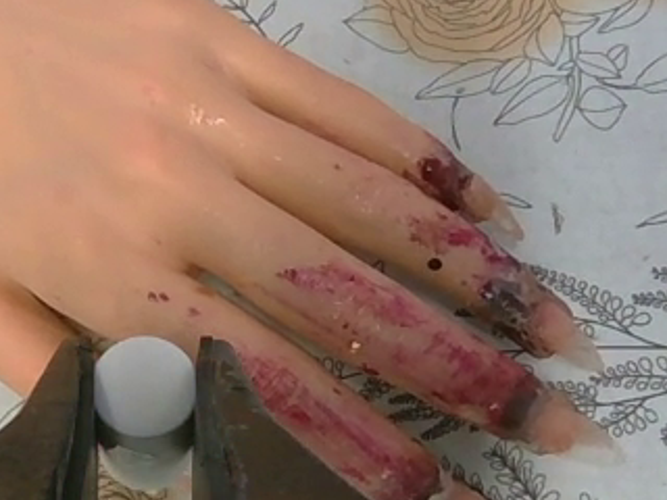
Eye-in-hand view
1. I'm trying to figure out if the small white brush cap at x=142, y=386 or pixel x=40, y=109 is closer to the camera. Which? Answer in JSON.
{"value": "small white brush cap at x=142, y=386"}
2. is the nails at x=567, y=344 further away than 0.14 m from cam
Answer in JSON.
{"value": true}
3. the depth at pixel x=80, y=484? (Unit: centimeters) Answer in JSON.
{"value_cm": 9.3}
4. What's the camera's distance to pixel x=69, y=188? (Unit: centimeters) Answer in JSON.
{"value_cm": 16.0}
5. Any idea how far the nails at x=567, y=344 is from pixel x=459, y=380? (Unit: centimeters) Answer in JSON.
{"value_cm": 2.7}
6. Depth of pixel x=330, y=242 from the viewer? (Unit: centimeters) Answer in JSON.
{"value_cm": 16.6}
